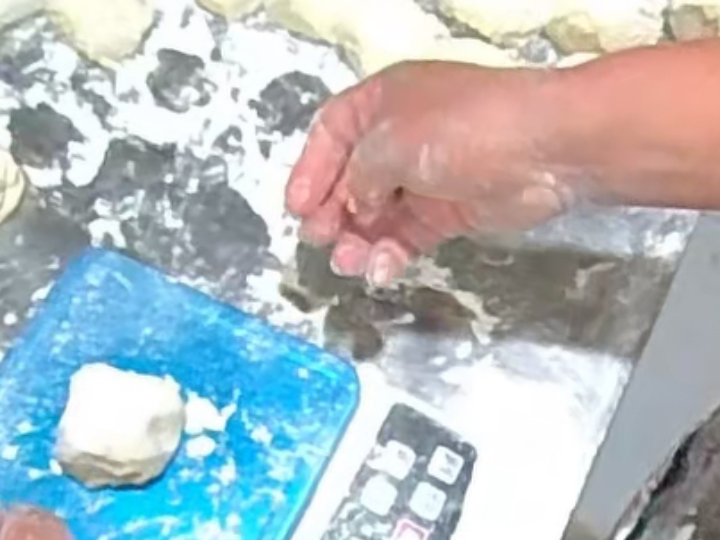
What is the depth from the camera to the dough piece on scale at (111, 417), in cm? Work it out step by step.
Edge pixels: (57, 424), (185, 423)
Real span across the line of sight: about 5.3 cm
Span in the image = sqrt((185 - 57)^2 + (424 - 423)^2) = 128 px
Focal length: about 1070 px
Depth = focal length * real span / span in the image = 1070 * 5.3 / 128 = 44.3 cm
